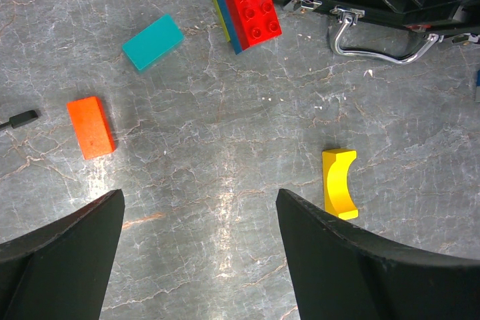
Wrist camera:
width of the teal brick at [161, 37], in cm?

2.6

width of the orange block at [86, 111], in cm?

2.8

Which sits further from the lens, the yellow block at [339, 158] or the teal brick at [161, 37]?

yellow block

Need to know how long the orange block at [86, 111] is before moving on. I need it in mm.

50

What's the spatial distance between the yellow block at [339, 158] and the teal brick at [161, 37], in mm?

216

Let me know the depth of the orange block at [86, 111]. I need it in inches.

9.6

